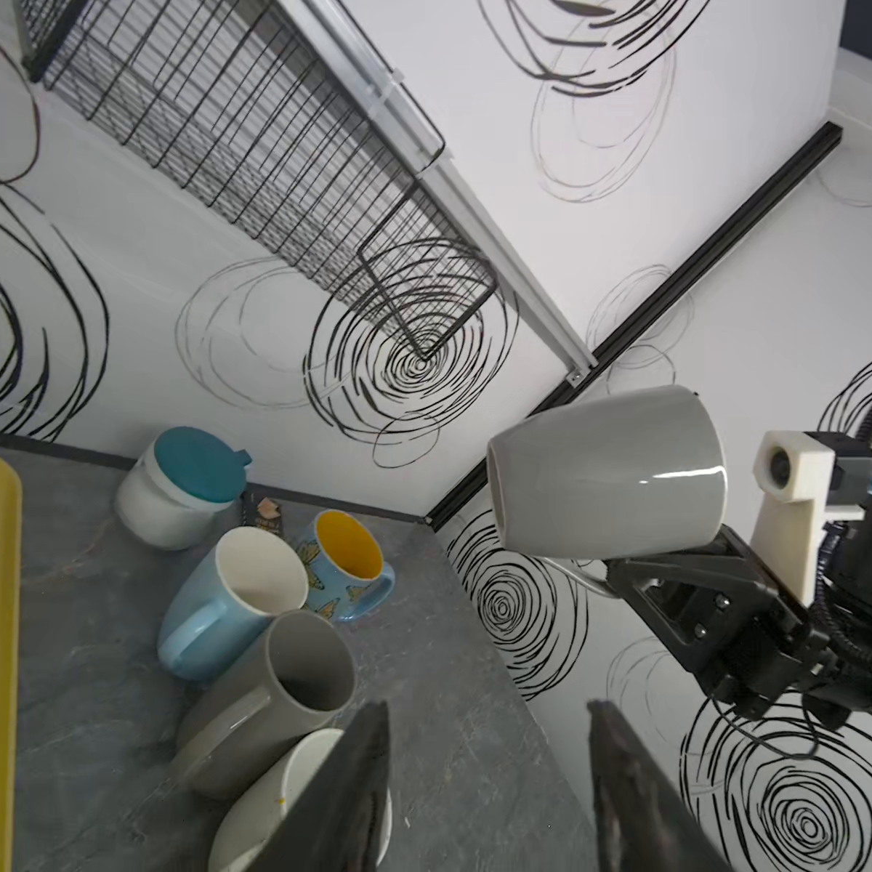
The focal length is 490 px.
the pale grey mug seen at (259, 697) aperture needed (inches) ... 2.8
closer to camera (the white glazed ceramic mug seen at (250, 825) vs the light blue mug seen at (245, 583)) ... white glazed ceramic mug
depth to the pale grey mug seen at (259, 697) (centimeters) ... 31.9
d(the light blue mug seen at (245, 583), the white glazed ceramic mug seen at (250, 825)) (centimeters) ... 15.4
